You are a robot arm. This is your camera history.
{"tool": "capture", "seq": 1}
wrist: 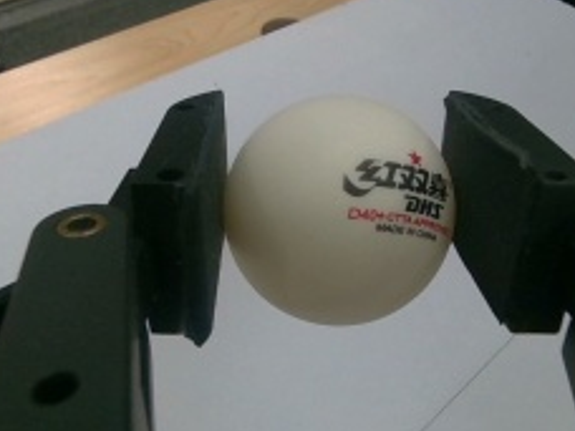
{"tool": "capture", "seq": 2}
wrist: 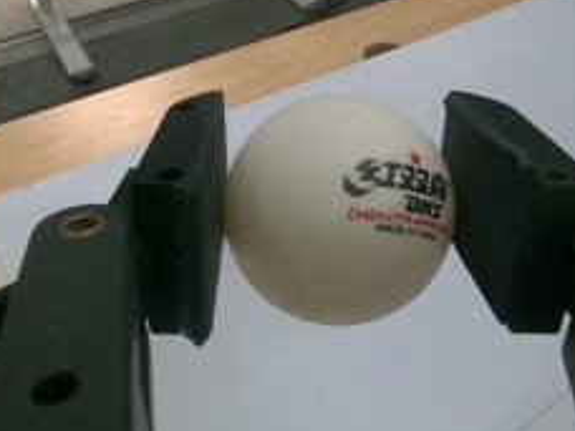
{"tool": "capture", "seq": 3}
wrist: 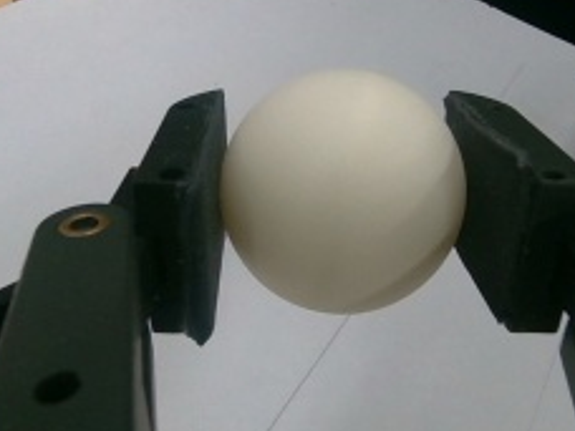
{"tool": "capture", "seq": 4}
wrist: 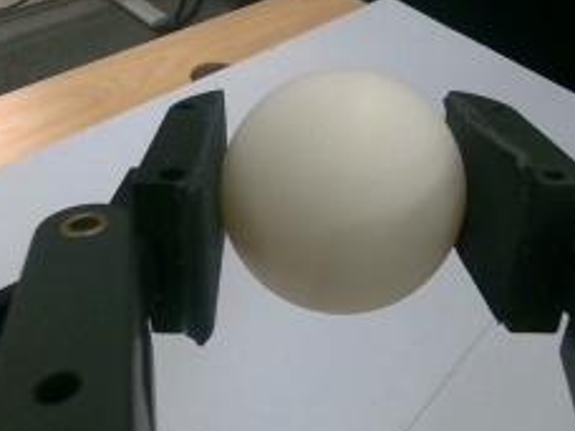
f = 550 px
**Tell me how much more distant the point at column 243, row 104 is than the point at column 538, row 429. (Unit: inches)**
6.3

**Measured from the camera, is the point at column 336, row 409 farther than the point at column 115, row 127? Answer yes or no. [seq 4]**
No

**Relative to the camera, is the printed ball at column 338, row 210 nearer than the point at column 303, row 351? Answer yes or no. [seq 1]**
Yes

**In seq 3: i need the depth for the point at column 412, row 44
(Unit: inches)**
16.3

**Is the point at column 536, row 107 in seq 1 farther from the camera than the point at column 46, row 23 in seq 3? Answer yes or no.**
Yes

